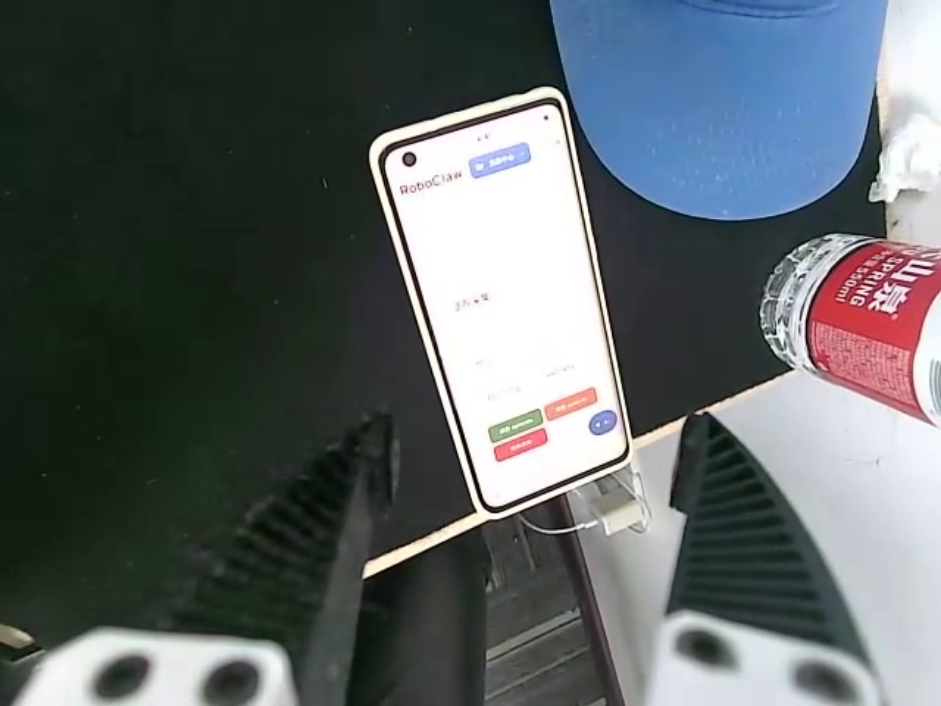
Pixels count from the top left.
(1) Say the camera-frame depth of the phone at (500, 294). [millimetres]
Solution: Its depth is about 263 millimetres.
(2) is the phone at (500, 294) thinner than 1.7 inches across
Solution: Nope.
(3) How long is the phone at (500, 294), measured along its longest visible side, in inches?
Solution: About 6.5 inches, I think.
